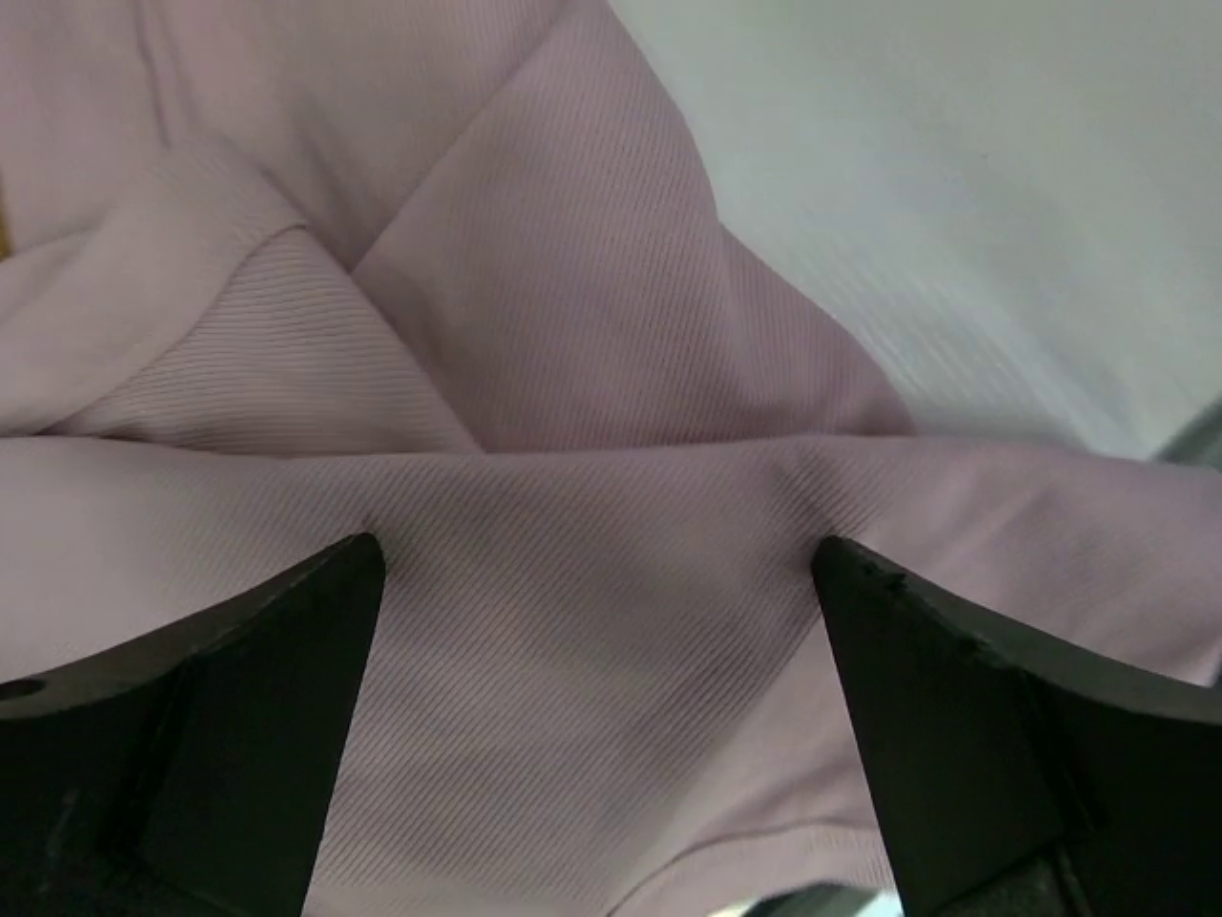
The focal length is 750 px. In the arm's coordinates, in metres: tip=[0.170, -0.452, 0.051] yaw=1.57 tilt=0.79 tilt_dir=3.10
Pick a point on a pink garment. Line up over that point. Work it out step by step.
Pink garment: at (388, 268)
Spot straight below the gripper: (604, 562)
Offset right in the picture ≈ -0.049 m
Offset up in the picture ≈ 0.061 m
Picture right, in the arm's axes = (cos(yaw), sin(yaw)) = (cos(1.57), sin(1.57)) = (0.001, 1.000)
Picture up, in the arm's axes = (-sin(yaw), cos(yaw)) = (-1.000, 0.001)
Move = offset right · picture right + offset up · picture up = -0.049 · (0.001, 1.000) + 0.061 · (-1.000, 0.001) = (-0.061, -0.049) m
Goal = tip + move = (0.170, -0.452) + (-0.061, -0.049) = (0.109, -0.501) m
Distance to move = √((-0.061)² + (-0.049)²) = 0.078 m
Lined up before moving (within 0.02 m)? 0.078 ≥ 0.02, so no
